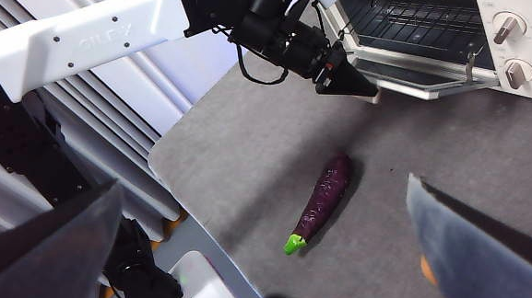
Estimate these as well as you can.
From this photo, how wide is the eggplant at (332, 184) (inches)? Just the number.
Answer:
1.4
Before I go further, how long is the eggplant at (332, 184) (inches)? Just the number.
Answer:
6.0
